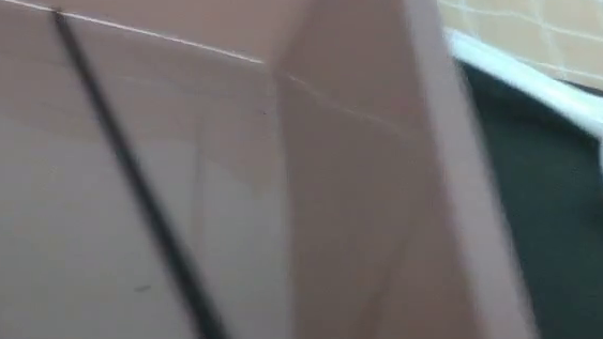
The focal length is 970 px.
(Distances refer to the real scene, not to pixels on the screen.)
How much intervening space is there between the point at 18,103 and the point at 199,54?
0.096 meters

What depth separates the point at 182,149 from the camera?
38.7 centimetres

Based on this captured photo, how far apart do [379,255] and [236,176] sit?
0.104 metres

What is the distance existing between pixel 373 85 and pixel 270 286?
0.080 m

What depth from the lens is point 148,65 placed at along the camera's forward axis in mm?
418

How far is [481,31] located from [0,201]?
292 millimetres

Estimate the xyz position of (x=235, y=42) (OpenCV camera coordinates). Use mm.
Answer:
(-30, -57, 439)

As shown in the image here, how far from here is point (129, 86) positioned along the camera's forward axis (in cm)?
40.3

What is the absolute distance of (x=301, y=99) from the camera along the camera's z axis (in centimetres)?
40.4

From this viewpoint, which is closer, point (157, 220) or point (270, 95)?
point (157, 220)

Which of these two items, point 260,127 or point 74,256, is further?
point 260,127

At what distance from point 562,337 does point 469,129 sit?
0.414 ft

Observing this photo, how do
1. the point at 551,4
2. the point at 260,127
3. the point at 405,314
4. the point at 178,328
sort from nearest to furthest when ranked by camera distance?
the point at 405,314 → the point at 178,328 → the point at 260,127 → the point at 551,4

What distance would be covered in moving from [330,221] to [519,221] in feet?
0.380

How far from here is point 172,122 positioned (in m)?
0.397

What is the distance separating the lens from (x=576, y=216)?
437 millimetres

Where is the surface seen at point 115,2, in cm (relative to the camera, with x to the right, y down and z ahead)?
(-8.1, -7.2, 41.9)

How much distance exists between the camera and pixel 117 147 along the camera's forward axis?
1.228ft

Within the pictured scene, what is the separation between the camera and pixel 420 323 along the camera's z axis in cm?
26.3

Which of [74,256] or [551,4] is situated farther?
[551,4]

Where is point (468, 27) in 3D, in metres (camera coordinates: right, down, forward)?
(0.087, -0.074, 0.528)

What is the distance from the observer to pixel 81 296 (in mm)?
314

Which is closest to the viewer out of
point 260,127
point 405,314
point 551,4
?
point 405,314
